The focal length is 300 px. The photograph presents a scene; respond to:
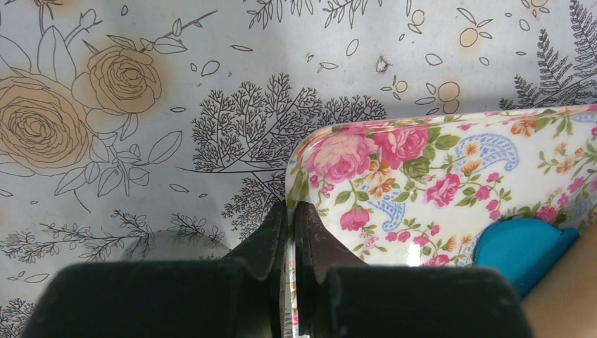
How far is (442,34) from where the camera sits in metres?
0.131

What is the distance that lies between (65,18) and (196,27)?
4.6cm

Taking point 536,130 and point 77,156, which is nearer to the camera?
point 77,156

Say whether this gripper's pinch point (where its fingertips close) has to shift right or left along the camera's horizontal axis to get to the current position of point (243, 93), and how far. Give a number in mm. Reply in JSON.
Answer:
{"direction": "left", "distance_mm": 22}

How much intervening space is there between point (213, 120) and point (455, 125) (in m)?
0.115

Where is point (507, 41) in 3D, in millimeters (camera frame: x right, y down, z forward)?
(95, -60, 137)

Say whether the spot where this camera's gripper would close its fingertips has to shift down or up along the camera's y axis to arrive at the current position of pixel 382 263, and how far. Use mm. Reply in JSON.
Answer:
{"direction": "down", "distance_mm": 34}

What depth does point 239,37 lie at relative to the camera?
12.0 centimetres

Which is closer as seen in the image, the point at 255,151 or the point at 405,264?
the point at 255,151

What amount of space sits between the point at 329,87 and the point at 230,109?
44mm

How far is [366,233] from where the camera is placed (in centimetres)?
16.5

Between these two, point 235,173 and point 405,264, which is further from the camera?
point 405,264

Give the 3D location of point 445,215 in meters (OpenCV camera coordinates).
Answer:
(0.081, 0.024, 0.169)

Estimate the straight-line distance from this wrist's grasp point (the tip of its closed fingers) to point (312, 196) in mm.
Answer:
11

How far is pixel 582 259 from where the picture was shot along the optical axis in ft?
0.592

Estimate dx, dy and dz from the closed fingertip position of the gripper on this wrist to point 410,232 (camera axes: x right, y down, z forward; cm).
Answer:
(6.4, 1.5, 2.0)

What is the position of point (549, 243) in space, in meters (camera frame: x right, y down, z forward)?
(0.153, 0.044, 0.183)

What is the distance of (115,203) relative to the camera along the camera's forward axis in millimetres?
140

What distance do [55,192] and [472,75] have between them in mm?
199

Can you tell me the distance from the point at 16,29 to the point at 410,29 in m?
0.151

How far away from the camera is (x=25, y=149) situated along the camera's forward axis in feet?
0.409

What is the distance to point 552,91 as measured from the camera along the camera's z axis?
151mm

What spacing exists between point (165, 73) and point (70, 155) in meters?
0.055

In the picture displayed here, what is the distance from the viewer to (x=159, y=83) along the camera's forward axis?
4.81 inches

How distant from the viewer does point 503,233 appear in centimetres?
17.6
